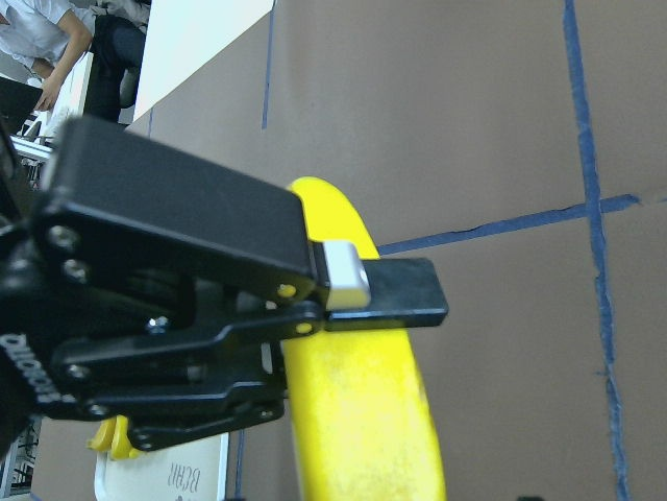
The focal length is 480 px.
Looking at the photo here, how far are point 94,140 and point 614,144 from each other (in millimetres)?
335

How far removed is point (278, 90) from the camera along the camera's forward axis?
0.65 metres

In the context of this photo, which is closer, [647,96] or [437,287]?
[437,287]

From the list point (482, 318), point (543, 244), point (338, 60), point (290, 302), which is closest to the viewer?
point (290, 302)

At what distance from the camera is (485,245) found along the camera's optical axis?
1.259 ft

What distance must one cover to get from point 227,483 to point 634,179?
511mm

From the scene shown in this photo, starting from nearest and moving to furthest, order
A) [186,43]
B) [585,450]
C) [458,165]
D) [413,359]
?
[413,359], [585,450], [458,165], [186,43]

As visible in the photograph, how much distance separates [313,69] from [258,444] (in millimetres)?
448

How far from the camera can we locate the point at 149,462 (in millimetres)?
695

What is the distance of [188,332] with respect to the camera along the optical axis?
13.1 centimetres

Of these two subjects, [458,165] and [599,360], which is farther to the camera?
[458,165]

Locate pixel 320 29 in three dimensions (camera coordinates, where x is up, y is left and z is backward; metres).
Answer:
(0.276, 0.018, -0.607)

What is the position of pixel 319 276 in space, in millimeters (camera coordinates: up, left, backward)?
(-7, 4, -130)

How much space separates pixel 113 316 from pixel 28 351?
0.096 feet

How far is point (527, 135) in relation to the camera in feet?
1.23

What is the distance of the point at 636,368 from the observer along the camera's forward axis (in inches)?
11.57

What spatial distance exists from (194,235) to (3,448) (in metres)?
0.10

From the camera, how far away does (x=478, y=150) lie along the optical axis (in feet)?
1.33

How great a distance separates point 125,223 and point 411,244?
0.36 m

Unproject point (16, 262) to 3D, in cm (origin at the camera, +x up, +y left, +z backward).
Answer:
(-0.3, 7.7, -11.6)

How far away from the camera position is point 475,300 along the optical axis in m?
0.38

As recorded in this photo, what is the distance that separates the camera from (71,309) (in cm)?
12.1

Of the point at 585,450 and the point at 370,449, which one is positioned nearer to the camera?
the point at 370,449
